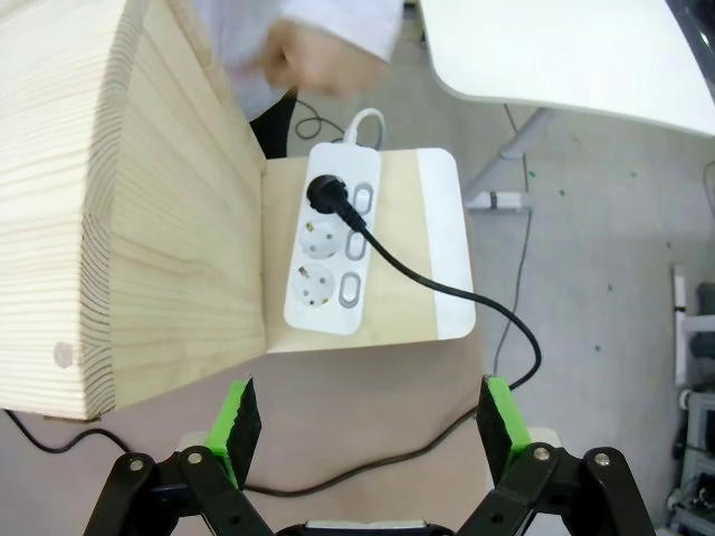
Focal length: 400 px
When you look at this photo, can you tell me which of the two, the point at (154, 401) or the plug located at (323, 192), is positioned farther away from the camera that took it?
the point at (154, 401)

When you look at this photo, can you tell me which of the two, the point at (133, 22) or the point at (584, 159), is positioned farther away from the camera that took it?
the point at (584, 159)

When you look at this photo, can you tell me which of the two, the point at (291, 448) or the point at (572, 204), is positioned farther away from the camera that took it?
the point at (572, 204)

When you look at this photo, can you tell me which of the two, the point at (317, 367) or the point at (483, 109), is positioned farther away from the camera that took it?
the point at (483, 109)

Tell me the distance between the point at (572, 204) and the plug located at (323, 192). Use cm. A rough figure will do.
137 centimetres

